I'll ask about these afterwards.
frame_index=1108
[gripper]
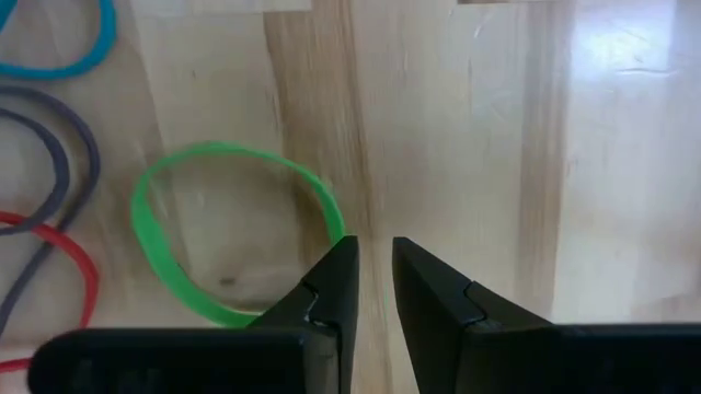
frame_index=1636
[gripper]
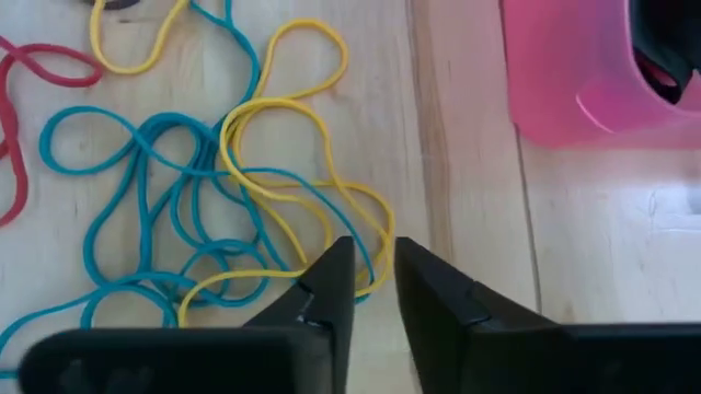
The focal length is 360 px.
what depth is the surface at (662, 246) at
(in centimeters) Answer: 16 centimetres
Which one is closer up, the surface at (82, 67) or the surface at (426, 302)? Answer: the surface at (426, 302)
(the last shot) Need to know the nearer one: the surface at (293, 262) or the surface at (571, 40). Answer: the surface at (571, 40)
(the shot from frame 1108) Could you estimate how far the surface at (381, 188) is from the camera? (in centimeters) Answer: 11 centimetres
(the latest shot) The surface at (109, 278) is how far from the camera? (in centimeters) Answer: 13 centimetres
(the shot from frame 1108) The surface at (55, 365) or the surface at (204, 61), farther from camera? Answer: the surface at (204, 61)
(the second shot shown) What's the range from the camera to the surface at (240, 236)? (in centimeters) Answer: 14 centimetres
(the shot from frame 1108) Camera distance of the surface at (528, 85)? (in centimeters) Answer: 12 centimetres
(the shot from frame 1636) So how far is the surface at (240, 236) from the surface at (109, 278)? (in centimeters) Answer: 5 centimetres
